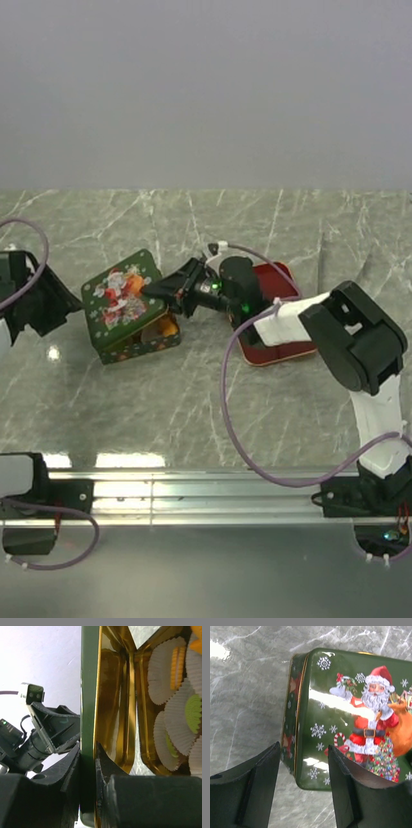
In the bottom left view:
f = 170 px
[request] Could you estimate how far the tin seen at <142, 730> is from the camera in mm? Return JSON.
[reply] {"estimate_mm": 268}
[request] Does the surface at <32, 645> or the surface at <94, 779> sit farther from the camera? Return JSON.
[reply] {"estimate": "surface at <32, 645>"}
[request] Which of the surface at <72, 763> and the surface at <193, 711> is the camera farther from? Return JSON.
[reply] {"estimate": "surface at <193, 711>"}
